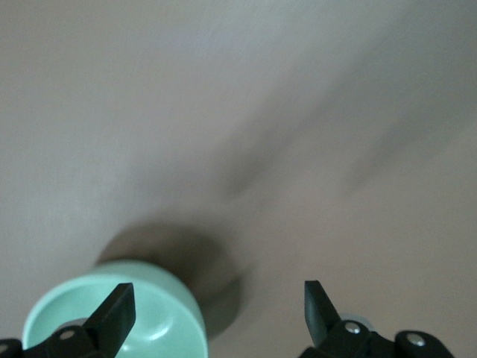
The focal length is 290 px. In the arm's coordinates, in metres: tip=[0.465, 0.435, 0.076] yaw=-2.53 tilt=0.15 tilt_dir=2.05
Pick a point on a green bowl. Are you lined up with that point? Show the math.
Green bowl: at (168, 330)
Spot straight below the gripper: (228, 224)
Gap right in the image ≈ -0.054 m
Gap up in the image ≈ -0.089 m
Image right, in the arm's axes = (cos(yaw), sin(yaw)) = (cos(-2.53), sin(-2.53)) = (-0.819, -0.574)
Image up, in the arm's axes = (-sin(yaw), cos(yaw)) = (0.574, -0.819)
Move = gap right × image right + gap up × image up = -0.054 × (-0.819, -0.574) + (-0.089) × (0.574, -0.819) = (-0.007, 0.104) m
New position = tip + move = (0.465, 0.435) + (-0.007, 0.104) = (0.458, 0.539) m
Distance to move = √((-0.007)² + 0.104²) = 0.104 m
Lined up (within 0.02 m)? 0.104 ≥ 0.02, so no
